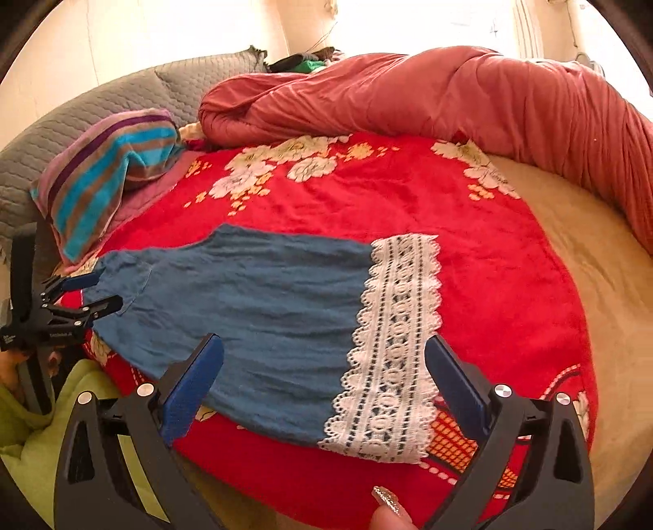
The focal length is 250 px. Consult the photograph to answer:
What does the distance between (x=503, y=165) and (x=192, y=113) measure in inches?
55.50

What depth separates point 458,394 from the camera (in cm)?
7.4

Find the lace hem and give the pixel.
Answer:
(396, 338)

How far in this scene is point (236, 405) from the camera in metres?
0.160

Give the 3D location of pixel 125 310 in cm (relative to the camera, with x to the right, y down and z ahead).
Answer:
(-27.4, 5.7, 26.2)

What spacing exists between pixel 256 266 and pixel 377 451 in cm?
22.9

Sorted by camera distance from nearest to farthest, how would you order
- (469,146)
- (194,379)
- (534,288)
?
(194,379), (534,288), (469,146)

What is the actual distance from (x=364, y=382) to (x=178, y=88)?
1516mm

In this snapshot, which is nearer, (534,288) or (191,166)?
(534,288)

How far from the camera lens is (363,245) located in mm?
265

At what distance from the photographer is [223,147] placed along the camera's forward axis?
821 mm

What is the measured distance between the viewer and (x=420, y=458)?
11.8 cm

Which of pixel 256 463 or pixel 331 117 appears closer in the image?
pixel 256 463

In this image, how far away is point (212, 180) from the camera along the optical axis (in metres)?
0.586

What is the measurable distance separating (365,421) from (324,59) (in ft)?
7.962

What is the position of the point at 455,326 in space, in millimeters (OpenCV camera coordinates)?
(107, 47, 180)

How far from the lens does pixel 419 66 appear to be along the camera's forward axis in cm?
46.3

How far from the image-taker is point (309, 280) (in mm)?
249
